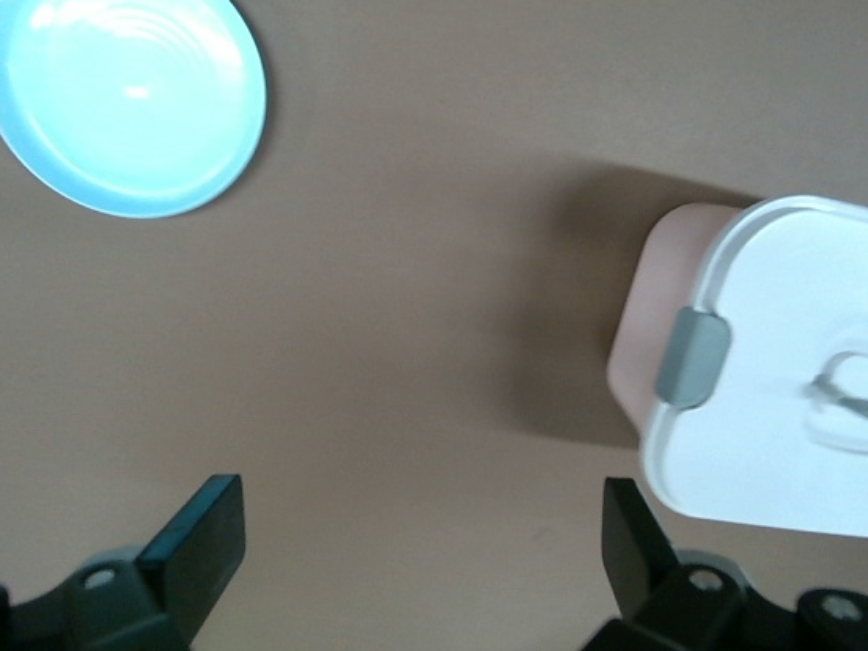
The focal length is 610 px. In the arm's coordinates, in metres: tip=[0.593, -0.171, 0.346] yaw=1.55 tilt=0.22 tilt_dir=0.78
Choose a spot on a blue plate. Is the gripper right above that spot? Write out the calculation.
Blue plate: pixel (121, 79)
Spot straight below the gripper: (378, 255)
Error right in the picture ≈ -0.176 m
Error up in the picture ≈ 0.141 m
Picture right, in the arm's axes = (cos(yaw), sin(yaw)) = (cos(1.55), sin(1.55)) = (0.021, 1.000)
Picture up, in the arm's axes = (-sin(yaw), cos(yaw)) = (-1.000, 0.021)
Move = error right * picture right + error up * picture up = -0.176 * (0.021, 1.000) + 0.141 * (-1.000, 0.021) = (-0.145, -0.173) m
Goal = tip + move = (0.593, -0.171) + (-0.145, -0.173) = (0.448, -0.344) m
Distance to move = sqrt((-0.145)^2 + (-0.173)^2) = 0.226 m
Lined up (within 0.02 m)? 0.226 >= 0.02, so no
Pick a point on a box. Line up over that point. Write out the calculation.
Box: pixel (834, 274)
Spot straight below the gripper: (378, 255)
Error right in the picture ≈ 0.290 m
Error up in the picture ≈ 0.003 m
Picture right, in the arm's axes = (cos(yaw), sin(yaw)) = (cos(1.55), sin(1.55)) = (0.021, 1.000)
Picture up, in the arm's axes = (-sin(yaw), cos(yaw)) = (-1.000, 0.021)
Move = error right * picture right + error up * picture up = 0.290 * (0.021, 1.000) + 0.003 * (-1.000, 0.021) = (0.003, 0.290) m
Goal = tip + move = (0.593, -0.171) + (0.003, 0.290) = (0.596, 0.119) m
Distance to move = sqrt(0.003^2 + 0.290^2) = 0.290 m
Lined up before the move (within 0.02 m)? 0.290 >= 0.02, so no
